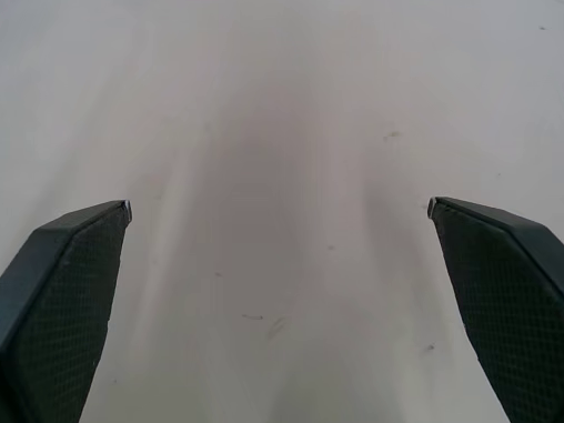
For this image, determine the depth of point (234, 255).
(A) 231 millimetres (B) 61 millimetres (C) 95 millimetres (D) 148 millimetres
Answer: (D)
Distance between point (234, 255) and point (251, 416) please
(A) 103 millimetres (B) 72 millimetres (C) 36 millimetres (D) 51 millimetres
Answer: (D)
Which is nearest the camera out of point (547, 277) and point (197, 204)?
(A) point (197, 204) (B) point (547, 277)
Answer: (B)
